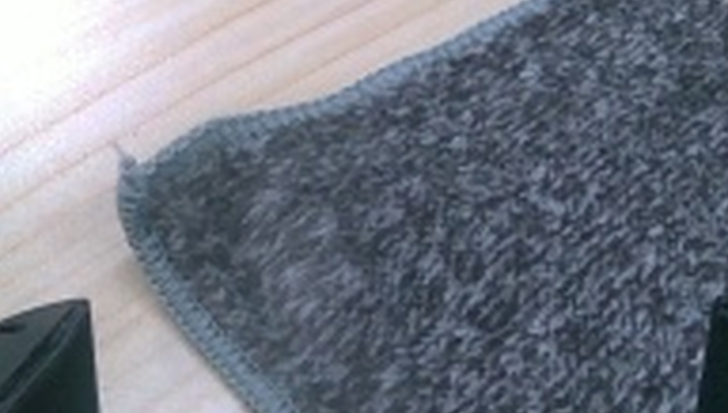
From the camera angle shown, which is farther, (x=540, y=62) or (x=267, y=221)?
(x=540, y=62)

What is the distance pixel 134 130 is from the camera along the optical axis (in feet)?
0.550

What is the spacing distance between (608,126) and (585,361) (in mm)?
61

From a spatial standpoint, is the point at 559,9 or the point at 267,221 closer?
the point at 267,221

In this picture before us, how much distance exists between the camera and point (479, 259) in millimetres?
158

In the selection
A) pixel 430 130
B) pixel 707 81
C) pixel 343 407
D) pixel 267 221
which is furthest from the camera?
pixel 707 81

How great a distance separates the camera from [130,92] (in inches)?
6.86

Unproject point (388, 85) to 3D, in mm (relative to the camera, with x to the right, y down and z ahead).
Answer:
(5, -26, 186)

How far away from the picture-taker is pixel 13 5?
18.6 cm

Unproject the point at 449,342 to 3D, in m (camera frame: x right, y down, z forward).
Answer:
(0.015, 0.024, 0.146)

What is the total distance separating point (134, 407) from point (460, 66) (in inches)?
4.23

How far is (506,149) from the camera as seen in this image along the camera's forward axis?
0.178m

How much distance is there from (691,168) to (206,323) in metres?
0.109

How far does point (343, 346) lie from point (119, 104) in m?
0.072

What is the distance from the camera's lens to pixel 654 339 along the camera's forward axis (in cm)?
15.2

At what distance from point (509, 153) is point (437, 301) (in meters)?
0.042

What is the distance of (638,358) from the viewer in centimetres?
14.9

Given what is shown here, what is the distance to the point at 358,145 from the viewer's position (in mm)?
173

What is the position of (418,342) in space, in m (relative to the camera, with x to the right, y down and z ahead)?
(0.010, 0.024, 0.145)

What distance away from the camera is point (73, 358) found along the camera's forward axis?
8.7 cm

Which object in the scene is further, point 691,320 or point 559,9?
point 559,9

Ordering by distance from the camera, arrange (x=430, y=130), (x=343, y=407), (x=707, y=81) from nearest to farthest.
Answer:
(x=343, y=407) → (x=430, y=130) → (x=707, y=81)

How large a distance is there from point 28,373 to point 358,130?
107 millimetres
